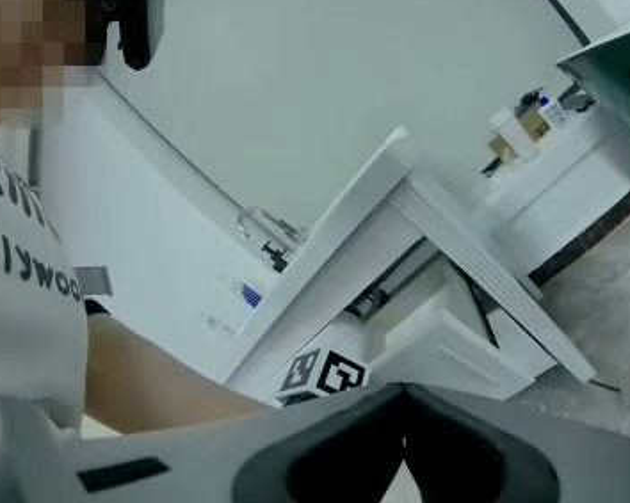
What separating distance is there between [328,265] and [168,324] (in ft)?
3.71

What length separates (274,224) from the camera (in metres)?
0.95

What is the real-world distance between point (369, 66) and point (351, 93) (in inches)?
4.60

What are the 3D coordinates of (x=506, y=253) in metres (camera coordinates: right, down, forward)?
(0.648, 0.006, 0.764)

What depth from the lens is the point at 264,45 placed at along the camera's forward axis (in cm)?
94.9

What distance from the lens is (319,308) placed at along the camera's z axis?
53.6cm

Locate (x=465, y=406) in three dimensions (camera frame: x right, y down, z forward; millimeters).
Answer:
(48, 55, 74)

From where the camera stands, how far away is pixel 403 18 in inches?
29.19

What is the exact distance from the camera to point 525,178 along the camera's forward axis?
63.8cm

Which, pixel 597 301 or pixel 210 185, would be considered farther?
pixel 210 185

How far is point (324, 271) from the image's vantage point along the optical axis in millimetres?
484

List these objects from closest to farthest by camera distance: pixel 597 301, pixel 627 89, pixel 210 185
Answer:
pixel 627 89, pixel 597 301, pixel 210 185

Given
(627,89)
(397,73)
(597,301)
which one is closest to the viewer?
(627,89)

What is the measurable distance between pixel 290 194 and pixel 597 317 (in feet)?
3.99

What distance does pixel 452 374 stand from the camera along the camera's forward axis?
30.6 cm

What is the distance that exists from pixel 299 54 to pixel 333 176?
0.49 metres

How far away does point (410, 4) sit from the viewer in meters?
0.71

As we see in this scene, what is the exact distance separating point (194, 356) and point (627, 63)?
66.53 inches

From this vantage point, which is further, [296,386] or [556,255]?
[556,255]

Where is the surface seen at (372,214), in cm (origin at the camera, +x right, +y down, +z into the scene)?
(8.6, -5.8, 40.5)

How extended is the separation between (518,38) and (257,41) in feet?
3.23

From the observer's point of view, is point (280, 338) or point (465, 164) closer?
point (280, 338)

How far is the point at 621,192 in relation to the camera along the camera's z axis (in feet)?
1.63
